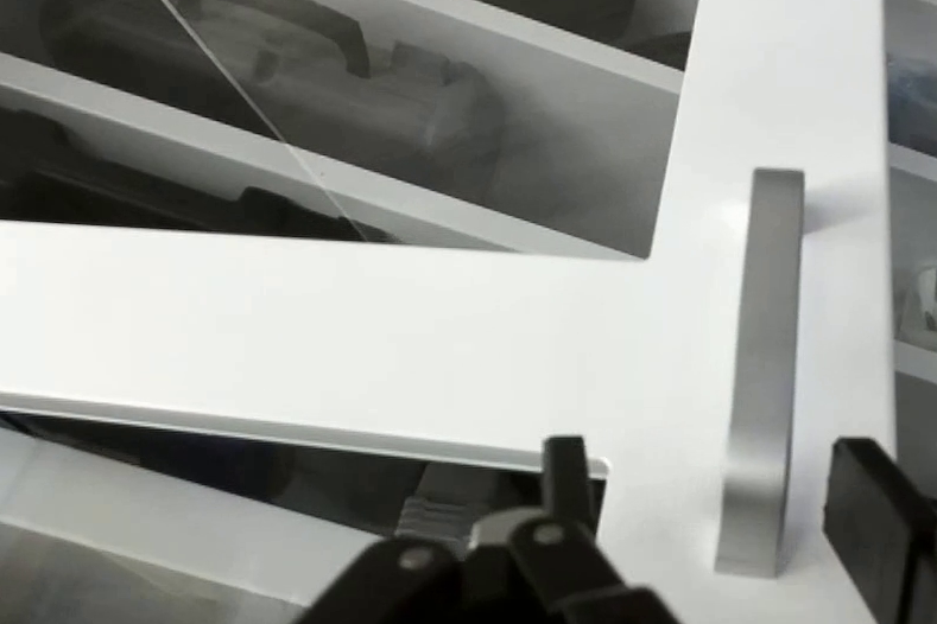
Q1. Sweeping a vertical line from the image's left edge toward its right, would it reach the bar handle at (768,370) before the file cabinet door at (287,330)?
[A] yes
[B] no
A1. B

Q2. If the photo were rotated 90 degrees counterclockwise, would the bar handle at (768,370) appear below or above the file cabinet door at (287,330)?
[A] below
[B] above
A2. B

